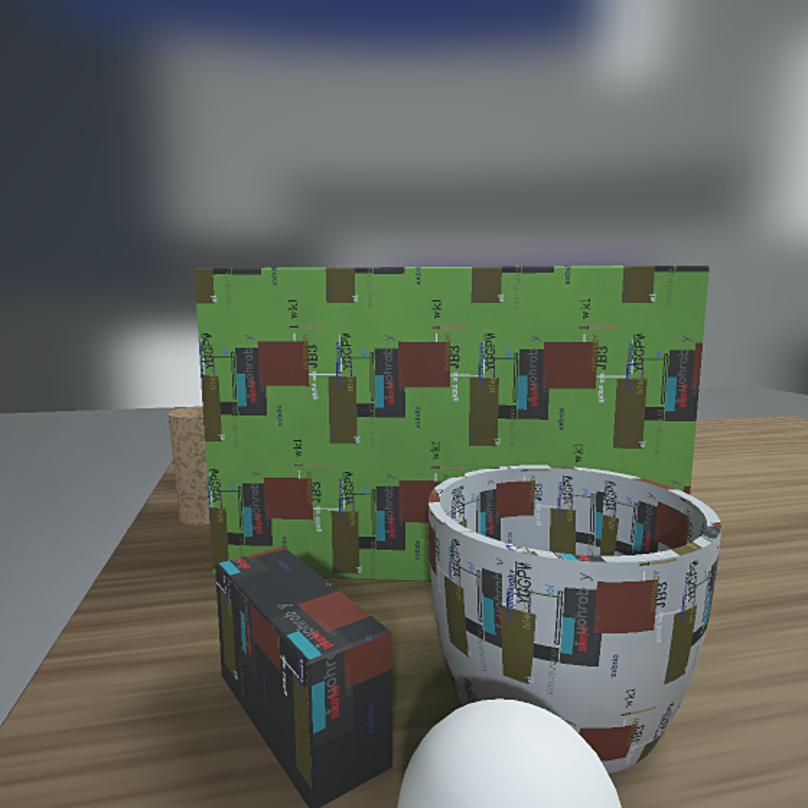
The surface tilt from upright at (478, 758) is 67 deg.
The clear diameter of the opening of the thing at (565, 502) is 92 mm.
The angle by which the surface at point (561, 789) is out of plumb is 54 deg.
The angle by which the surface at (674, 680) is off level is 81 deg.
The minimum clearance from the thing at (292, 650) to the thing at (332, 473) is 71 mm.
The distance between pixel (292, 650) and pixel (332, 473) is 146 mm.
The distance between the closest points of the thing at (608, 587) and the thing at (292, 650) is 23 mm.
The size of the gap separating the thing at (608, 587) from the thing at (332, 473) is 44 mm.
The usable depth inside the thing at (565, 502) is 77 mm.
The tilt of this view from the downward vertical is 80 deg.
